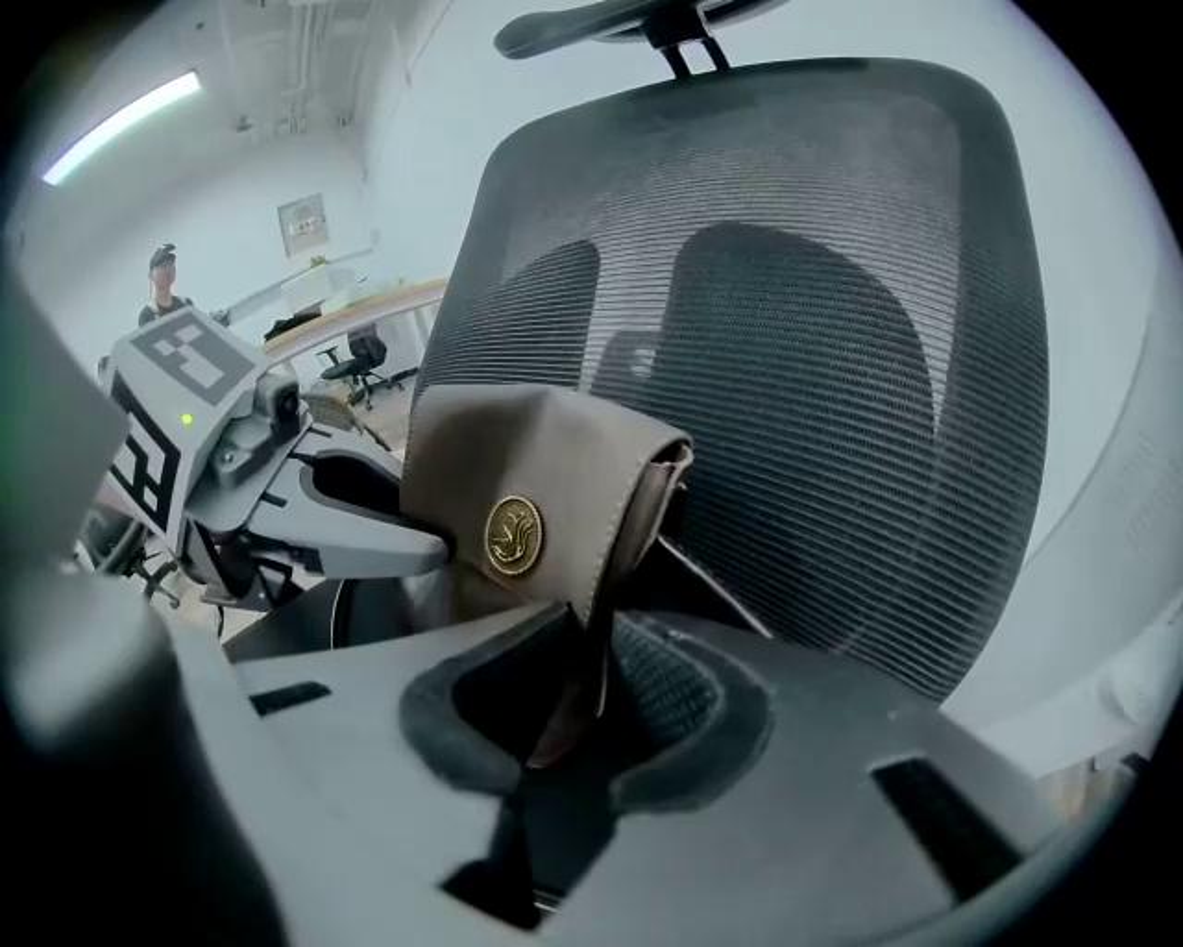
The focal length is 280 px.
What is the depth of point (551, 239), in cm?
17.9
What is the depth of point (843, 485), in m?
0.088
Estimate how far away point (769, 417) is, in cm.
10.5
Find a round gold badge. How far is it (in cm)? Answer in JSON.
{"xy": [511, 533], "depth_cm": 12.5}
